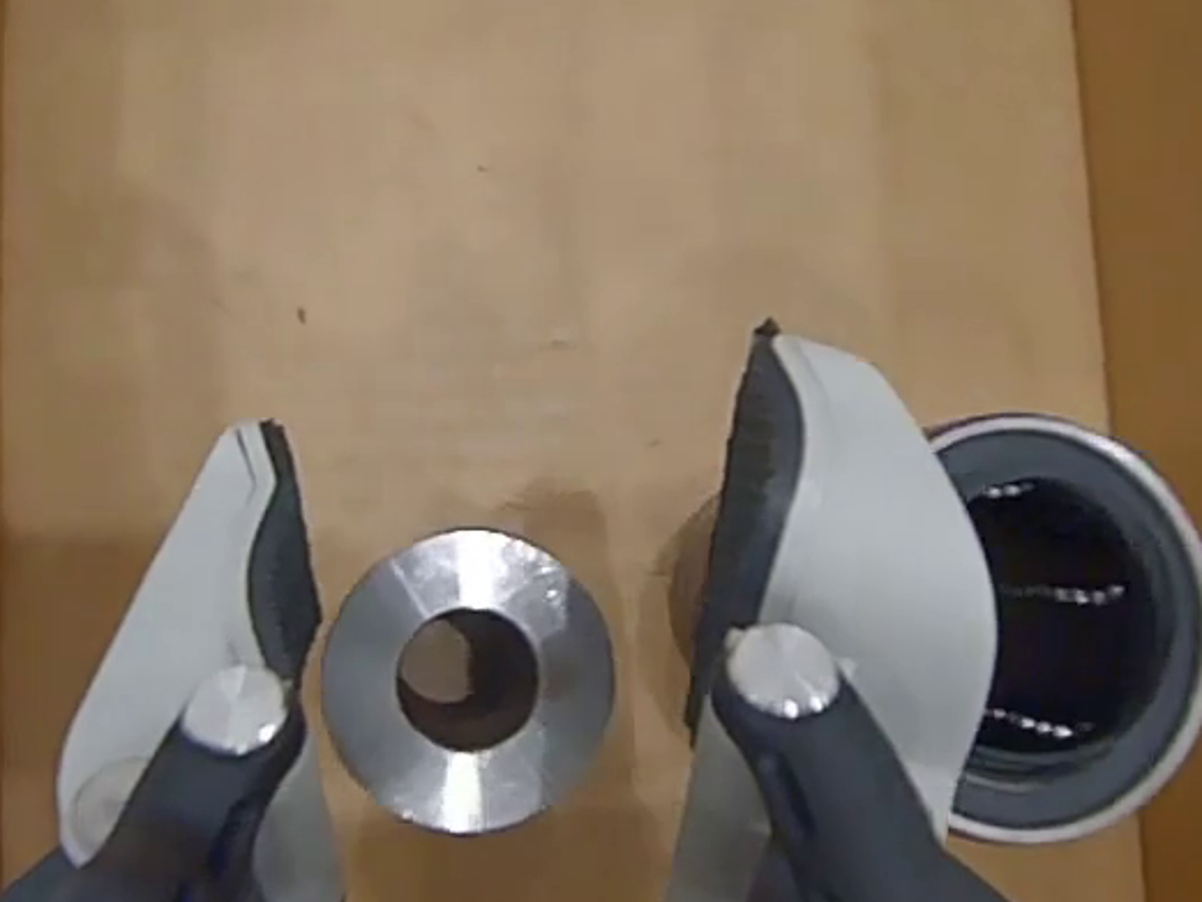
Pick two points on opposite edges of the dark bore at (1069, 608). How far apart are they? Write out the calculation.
Physical size ≈ 3.3 cm
Edges: (1065, 485), (1074, 751)
Size in the image = √((1074 − 1065)² + (751 − 485)²) = 266 px
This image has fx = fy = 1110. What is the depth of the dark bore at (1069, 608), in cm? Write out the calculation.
Distance from the camera = focal length × physical size / size in the image = 1110 × 3.3 / 266 = 13.8 cm
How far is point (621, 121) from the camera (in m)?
0.203
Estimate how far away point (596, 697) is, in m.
0.145
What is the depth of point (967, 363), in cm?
20.7
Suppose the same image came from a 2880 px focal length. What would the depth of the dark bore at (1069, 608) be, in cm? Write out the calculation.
Distance from the camera = focal length × physical size / size in the image = 2880 × 3.3 / 266 = 35.7 cm
